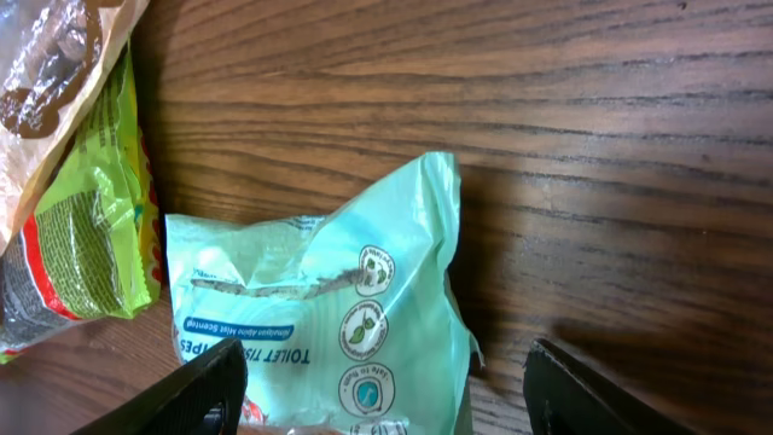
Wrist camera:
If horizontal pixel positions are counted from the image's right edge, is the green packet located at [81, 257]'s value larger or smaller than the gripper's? larger
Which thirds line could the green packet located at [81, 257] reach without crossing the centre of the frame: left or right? left
